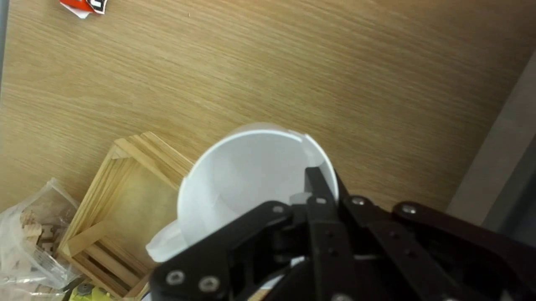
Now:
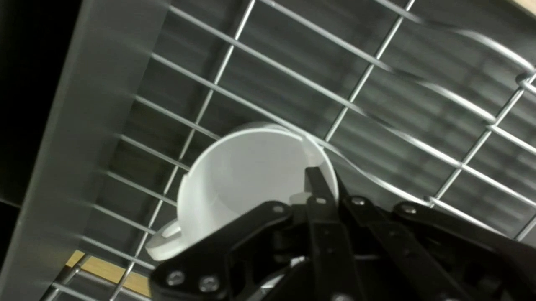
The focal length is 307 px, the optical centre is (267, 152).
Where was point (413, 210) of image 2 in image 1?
on the gripper
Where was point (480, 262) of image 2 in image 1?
on the gripper
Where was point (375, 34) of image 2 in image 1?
out of view
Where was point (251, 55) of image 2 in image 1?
out of view
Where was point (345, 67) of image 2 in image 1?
out of view
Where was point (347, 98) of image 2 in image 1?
out of view
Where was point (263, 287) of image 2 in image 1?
moved
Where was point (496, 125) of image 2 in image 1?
out of view
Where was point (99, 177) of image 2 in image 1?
hidden
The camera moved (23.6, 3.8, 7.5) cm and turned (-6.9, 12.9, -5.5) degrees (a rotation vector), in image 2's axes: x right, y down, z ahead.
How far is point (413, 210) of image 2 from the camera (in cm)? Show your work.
Same point in image 1: it moves with the camera, so can't triangulate
Depth by eye ≈ 11.9 cm
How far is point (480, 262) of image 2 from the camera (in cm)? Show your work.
Same point in image 1: it moves with the camera, so can't triangulate
Depth by eye ≈ 9.9 cm
